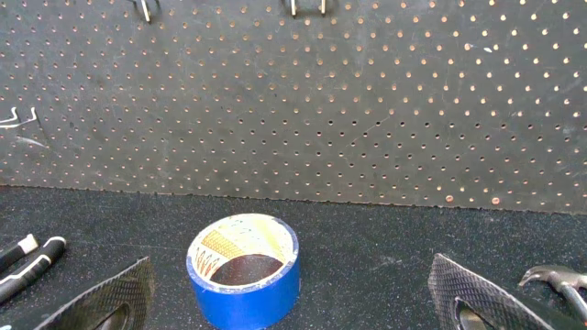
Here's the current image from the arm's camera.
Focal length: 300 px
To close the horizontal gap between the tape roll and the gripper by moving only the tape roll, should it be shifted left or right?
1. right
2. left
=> 1.
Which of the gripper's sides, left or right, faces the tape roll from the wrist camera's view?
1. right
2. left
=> 2.
